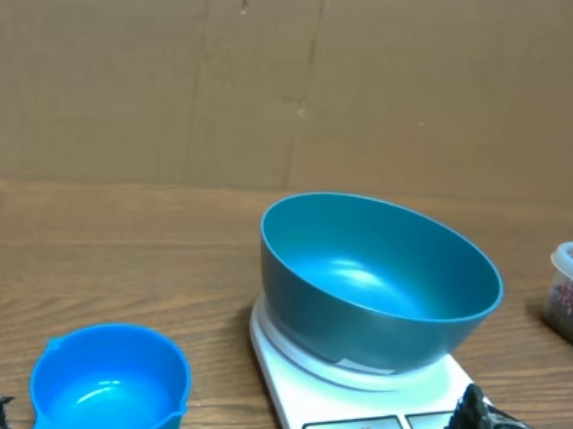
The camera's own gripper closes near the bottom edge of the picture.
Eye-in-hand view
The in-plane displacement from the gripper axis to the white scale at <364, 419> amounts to 3.2 inches to the right and 5.9 inches down.
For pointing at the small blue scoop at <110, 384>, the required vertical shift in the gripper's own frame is down.
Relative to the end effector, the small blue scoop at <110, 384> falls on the left.
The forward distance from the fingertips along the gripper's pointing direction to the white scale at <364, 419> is 5.8 inches.
